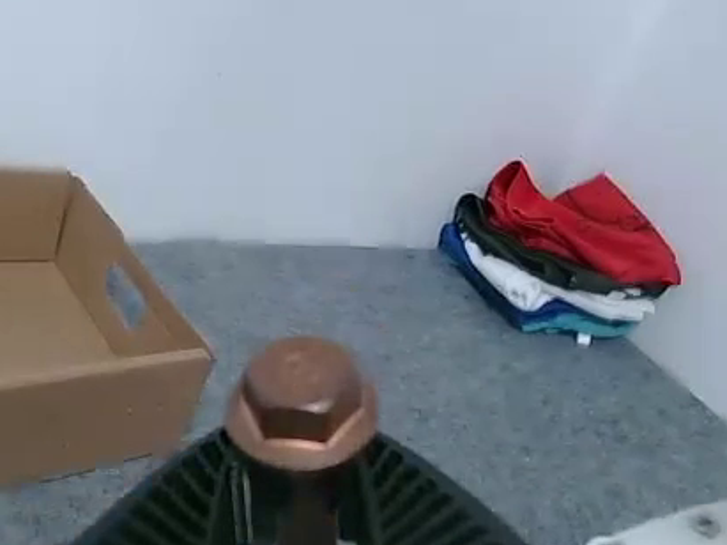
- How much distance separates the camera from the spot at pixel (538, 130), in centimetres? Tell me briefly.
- Roughly 80.4 centimeters.
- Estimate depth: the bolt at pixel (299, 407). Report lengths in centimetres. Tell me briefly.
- 10.8 centimeters.
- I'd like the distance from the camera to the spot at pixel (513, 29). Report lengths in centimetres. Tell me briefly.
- Close to 70.6 centimeters.
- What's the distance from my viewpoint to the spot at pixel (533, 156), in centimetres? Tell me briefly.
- Approximately 82.5 centimeters.
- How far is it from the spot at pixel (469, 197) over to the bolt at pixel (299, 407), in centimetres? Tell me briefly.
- Just about 70.7 centimeters.
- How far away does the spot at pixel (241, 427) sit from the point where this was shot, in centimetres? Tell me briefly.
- About 11.2 centimeters from the camera.
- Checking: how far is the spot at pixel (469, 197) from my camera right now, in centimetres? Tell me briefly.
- About 79.9 centimeters from the camera.
